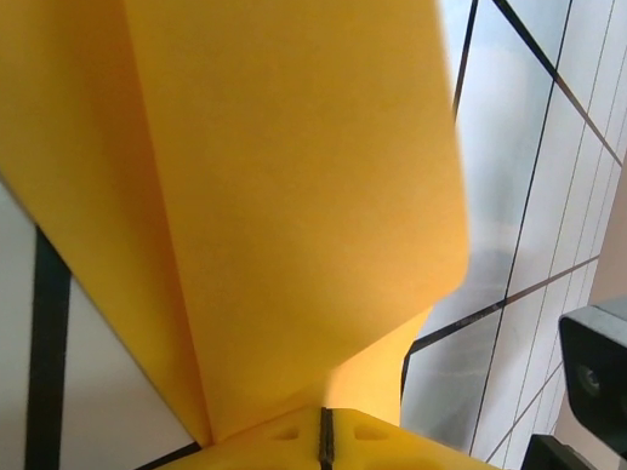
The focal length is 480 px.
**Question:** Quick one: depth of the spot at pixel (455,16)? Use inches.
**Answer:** Depth: 4.6 inches.

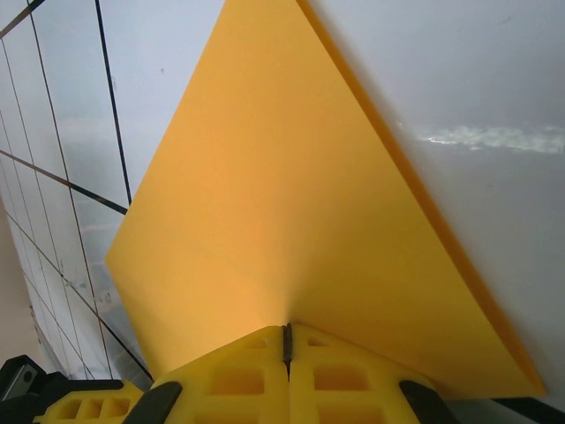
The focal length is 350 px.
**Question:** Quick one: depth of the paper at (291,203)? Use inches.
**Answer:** Depth: 3.2 inches.

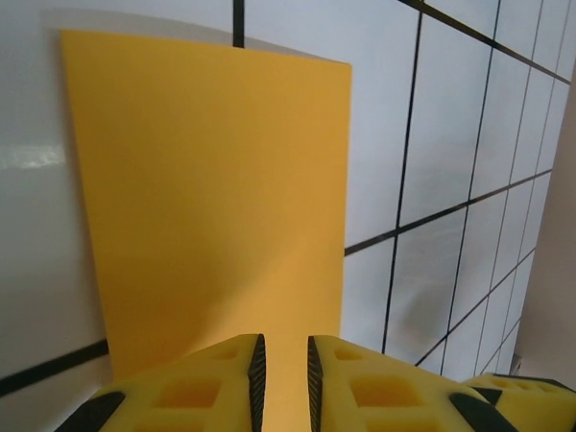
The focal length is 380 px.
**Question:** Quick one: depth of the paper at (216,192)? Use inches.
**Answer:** Depth: 4.0 inches.

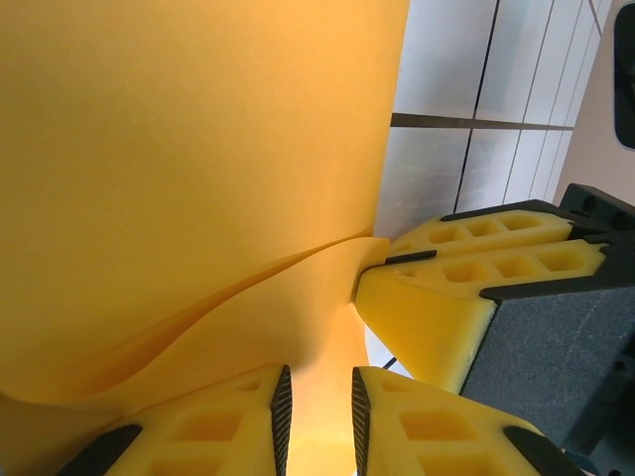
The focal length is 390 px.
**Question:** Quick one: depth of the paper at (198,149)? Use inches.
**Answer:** Depth: 2.6 inches.

